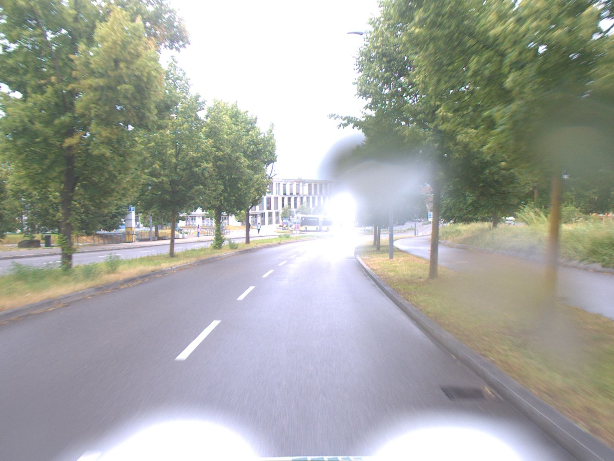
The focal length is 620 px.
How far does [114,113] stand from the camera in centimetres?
1404

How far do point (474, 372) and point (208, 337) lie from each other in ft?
11.8

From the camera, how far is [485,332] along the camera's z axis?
8.20 meters

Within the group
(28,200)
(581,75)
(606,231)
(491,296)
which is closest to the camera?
(581,75)

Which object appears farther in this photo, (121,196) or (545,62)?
(121,196)

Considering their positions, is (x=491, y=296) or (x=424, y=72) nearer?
(x=424, y=72)

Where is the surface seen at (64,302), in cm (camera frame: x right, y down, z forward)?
(-464, 131, 1186)

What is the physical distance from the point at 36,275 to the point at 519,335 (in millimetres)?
10902

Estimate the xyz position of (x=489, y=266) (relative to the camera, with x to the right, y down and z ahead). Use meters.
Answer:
(5.78, 1.10, 19.62)

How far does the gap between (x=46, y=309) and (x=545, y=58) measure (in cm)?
903

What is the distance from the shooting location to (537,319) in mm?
8579

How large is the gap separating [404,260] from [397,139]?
10111 millimetres

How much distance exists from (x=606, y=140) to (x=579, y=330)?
2.76 meters

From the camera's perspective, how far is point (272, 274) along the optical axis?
1960 centimetres

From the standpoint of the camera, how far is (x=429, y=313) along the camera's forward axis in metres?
10.2

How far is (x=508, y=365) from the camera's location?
21.0 feet

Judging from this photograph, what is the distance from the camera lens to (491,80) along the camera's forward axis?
822 cm

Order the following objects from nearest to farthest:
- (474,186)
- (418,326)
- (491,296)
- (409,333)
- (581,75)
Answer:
(581,75), (409,333), (418,326), (491,296), (474,186)

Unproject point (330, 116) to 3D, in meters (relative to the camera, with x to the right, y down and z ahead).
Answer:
(0.61, -2.84, 16.15)

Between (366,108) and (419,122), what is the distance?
4.28ft

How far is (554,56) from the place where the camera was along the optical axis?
20.3 ft

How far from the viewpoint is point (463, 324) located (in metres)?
8.96

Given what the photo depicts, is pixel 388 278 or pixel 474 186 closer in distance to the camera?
pixel 474 186
